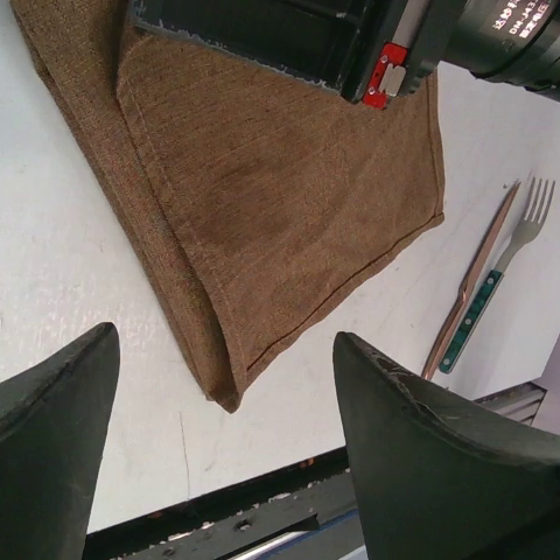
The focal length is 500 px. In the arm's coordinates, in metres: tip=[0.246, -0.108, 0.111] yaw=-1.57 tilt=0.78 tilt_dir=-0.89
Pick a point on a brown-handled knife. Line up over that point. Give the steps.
Brown-handled knife: at (469, 285)
Going straight down, the gripper lands at: (83, 247)
Gap right in the picture ≈ 0.373 m
Gap up in the picture ≈ -0.122 m
Picture right, in the arm's axes = (cos(yaw), sin(yaw)) = (cos(-1.57), sin(-1.57)) = (0.001, -1.000)
Picture up, in the arm's axes = (-sin(yaw), cos(yaw)) = (1.000, 0.001)
Move = gap right * picture right + gap up * picture up = 0.373 * (0.001, -1.000) + (-0.122) * (1.000, 0.001) = (-0.122, -0.373) m
Goal = tip + move = (0.246, -0.108) + (-0.122, -0.373) = (0.124, -0.481) m
Distance to move = sqrt((-0.122)^2 + (-0.373)^2) = 0.392 m
Already lined up (within 0.02 m)? 0.392 >= 0.02, so no
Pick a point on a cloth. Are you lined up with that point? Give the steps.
Cloth: at (273, 183)
Going straight down, the gripper lands at: (83, 247)
Gap right in the picture ≈ 0.107 m
Gap up in the picture ≈ 0.015 m
Picture right, in the arm's axes = (cos(yaw), sin(yaw)) = (cos(-1.57), sin(-1.57)) = (0.001, -1.000)
Picture up, in the arm's axes = (-sin(yaw), cos(yaw)) = (1.000, 0.001)
Move = gap right * picture right + gap up * picture up = 0.107 * (0.001, -1.000) + 0.015 * (1.000, 0.001) = (0.015, -0.107) m
Goal = tip + move = (0.246, -0.108) + (0.015, -0.107) = (0.261, -0.215) m
Distance to move = sqrt(0.015^2 + (-0.107)^2) = 0.108 m
Lined up (within 0.02 m)? 0.108 >= 0.02, so no
